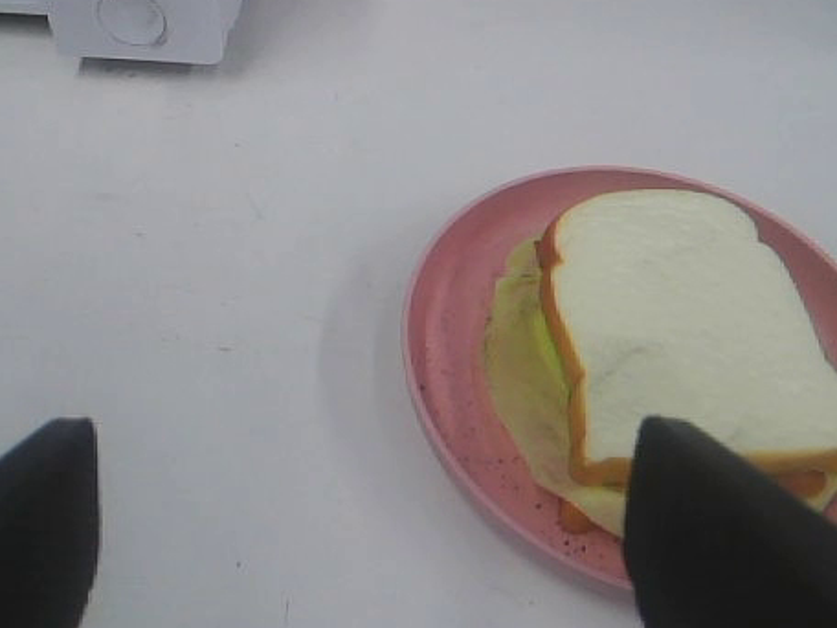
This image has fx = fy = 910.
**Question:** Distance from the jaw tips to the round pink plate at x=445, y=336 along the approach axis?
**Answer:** Approx. 269 millimeters

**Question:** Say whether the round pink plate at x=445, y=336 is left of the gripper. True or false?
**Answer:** False

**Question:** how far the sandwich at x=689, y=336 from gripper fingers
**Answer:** Approx. 272 millimeters

